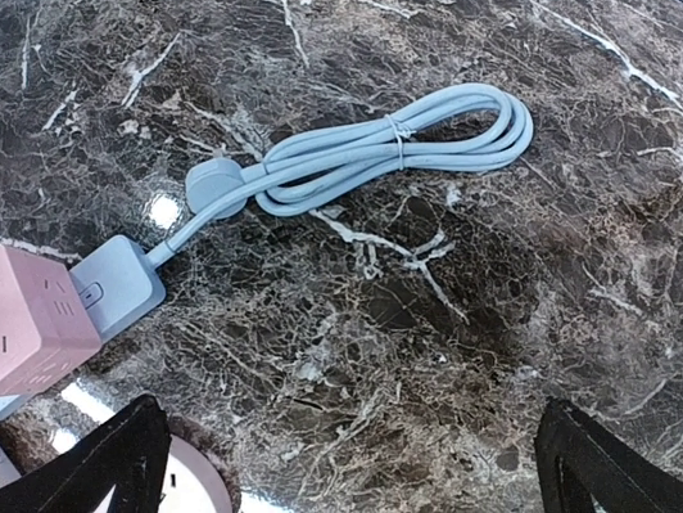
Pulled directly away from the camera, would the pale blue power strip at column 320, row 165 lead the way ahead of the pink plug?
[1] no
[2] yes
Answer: [2]
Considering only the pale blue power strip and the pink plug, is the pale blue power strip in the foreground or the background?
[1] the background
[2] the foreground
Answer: [1]
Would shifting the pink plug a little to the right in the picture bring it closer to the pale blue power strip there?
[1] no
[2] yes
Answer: [2]
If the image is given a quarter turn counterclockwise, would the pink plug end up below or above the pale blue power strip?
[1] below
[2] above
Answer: [1]
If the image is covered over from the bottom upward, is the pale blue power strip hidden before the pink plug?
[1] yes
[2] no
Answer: [2]
